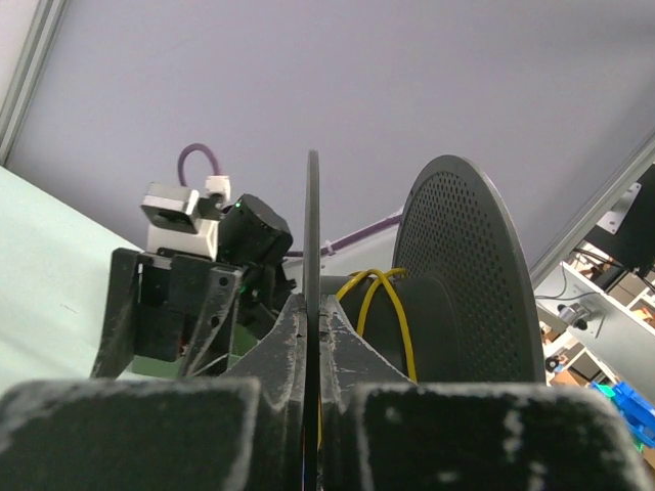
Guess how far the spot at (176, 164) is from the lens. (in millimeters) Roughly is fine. Roughly 862 millimeters.
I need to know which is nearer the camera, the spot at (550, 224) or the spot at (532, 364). The spot at (532, 364).
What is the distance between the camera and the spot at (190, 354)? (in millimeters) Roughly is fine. Roughly 337 millimeters.
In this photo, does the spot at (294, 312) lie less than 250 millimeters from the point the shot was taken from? Yes.
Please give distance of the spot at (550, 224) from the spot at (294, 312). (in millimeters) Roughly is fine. Roughly 888 millimeters.
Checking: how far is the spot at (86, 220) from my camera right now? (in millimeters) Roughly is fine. Roughly 830 millimeters.
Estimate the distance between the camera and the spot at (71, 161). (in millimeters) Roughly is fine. Roughly 865 millimeters.
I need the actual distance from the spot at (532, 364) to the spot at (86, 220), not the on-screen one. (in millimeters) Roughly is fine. Roughly 881 millimeters.
